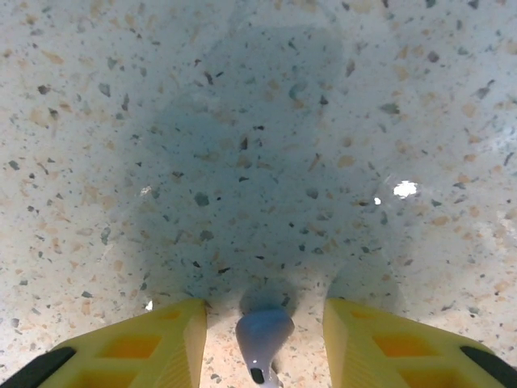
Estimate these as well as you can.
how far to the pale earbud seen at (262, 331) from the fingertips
9 mm

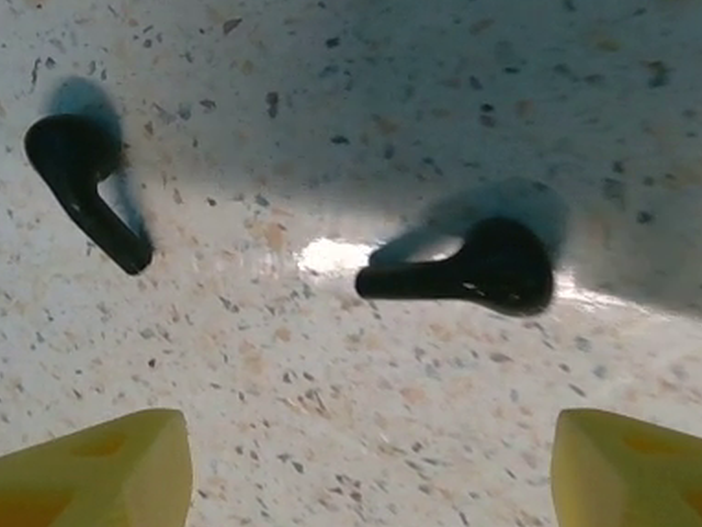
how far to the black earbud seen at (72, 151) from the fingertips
72 mm

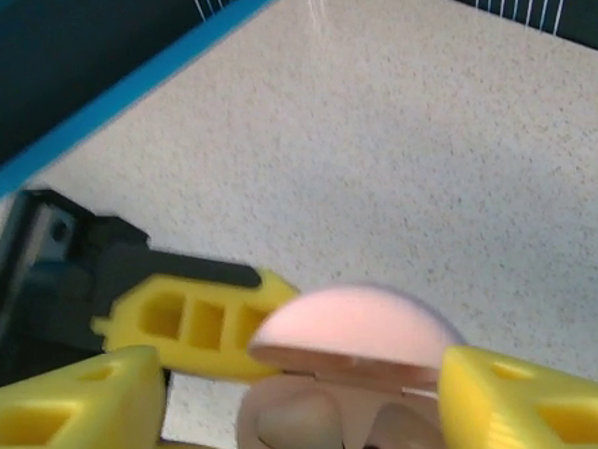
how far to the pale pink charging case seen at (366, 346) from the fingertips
14 mm

